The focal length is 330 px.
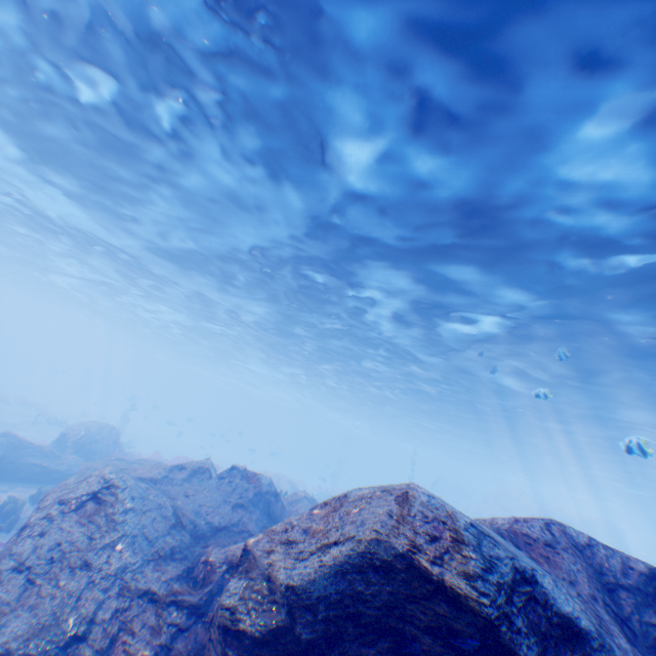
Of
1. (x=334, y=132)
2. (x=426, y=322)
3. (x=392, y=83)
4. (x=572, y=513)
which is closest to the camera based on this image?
(x=392, y=83)

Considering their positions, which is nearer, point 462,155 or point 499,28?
point 499,28

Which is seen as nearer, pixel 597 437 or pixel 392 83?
pixel 392 83

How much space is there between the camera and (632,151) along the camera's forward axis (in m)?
6.56

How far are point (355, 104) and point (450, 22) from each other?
7.87 feet

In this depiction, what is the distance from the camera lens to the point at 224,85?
8289 mm

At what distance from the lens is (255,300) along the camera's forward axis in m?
21.1

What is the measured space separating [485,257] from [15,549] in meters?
13.4

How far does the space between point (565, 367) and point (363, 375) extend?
15642 mm

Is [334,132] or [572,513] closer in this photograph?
[334,132]

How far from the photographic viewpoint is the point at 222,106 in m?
8.85

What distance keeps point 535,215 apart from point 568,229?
944mm

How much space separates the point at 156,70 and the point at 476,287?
11834 millimetres

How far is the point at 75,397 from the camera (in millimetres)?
60062

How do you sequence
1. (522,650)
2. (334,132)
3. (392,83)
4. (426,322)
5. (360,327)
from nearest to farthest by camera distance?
(522,650)
(392,83)
(334,132)
(426,322)
(360,327)

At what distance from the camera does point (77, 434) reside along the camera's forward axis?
61.2 ft

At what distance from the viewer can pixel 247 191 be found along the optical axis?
11.7 m

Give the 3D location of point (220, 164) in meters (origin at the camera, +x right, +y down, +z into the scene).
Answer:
(-3.56, -5.44, 10.91)

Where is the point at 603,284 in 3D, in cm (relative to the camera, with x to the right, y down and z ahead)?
(834, -132, 995)

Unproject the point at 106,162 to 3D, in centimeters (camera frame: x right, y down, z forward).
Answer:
(-881, -657, 1302)

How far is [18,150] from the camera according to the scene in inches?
568

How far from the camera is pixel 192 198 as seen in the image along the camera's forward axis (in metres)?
13.2

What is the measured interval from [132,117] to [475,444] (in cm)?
4256
